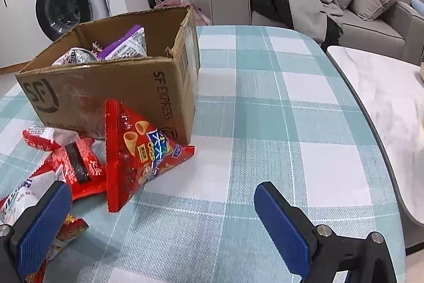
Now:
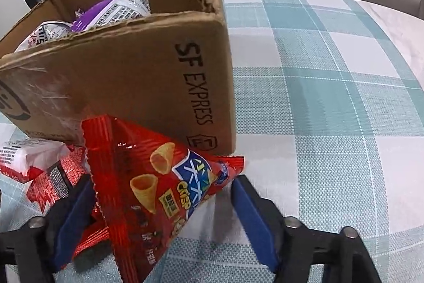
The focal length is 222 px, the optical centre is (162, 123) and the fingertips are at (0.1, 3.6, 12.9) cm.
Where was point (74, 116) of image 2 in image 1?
[92, 111]
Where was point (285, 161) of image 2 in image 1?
[224, 152]
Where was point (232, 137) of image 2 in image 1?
[187, 132]
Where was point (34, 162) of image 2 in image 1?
[57, 138]
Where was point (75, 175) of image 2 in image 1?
[85, 151]
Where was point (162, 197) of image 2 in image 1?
[139, 147]
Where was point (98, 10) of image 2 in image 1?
[113, 47]
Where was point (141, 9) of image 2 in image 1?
[141, 50]
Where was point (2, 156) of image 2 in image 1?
[32, 132]
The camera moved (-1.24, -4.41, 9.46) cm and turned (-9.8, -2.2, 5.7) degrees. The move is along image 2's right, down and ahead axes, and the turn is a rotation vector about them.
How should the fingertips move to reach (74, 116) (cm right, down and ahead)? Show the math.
Same point in image 1: (92, 111)
Lens distortion: small
Without the rotation = (92, 111) rotated by (9.8, 2.2, -5.7) degrees = (97, 79)
Shift in y = 79 - 116 = -37 px
Pixels from centre = 79 - 123 = -44 px
Depth = (focal length * move down - pixels from centre * move ahead) / shift = (222 * (-4.41) - (-44) * 9.46) / (-37) = (-979.02 - (-416.24)) / (-37) = -562.78 / (-37) = 15.2 cm
Right of the camera: about -6.4 cm
Down from the camera: about -0.5 cm
From the fingertips = (right, down, depth) - fingertips = (-6.4, -0.5, 15.2) - (0.1, 3.6, 12.9) = (-6.5, -4.1, 2.3) cm
Between the fingers? no
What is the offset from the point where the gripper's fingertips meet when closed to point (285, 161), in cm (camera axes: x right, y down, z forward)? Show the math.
Same point in image 1: (224, 152)
Lens distortion: large, but it has little effect on this depth
Without the rotation = (224, 152) rotated by (9.8, 2.2, -5.7) degrees = (234, 107)
Shift in y = 107 - 161 = -54 px
Pixels from centre = 107 - 123 = -16 px
Depth = (focal length * move down - pixels from centre * move ahead) / shift = (222 * (-4.41) - (-16) * 9.46) / (-54) = (-979.02 - (-151.36)) / (-54) = -827.66 / (-54) = 15.3 cm
Right of the camera: about 9.6 cm
Down from the camera: about 3.0 cm
From the fingertips = (right, down, depth) - fingertips = (9.6, 3.0, 15.3) - (0.1, 3.6, 12.9) = (9.5, -0.6, 2.4) cm
Between the fingers? no
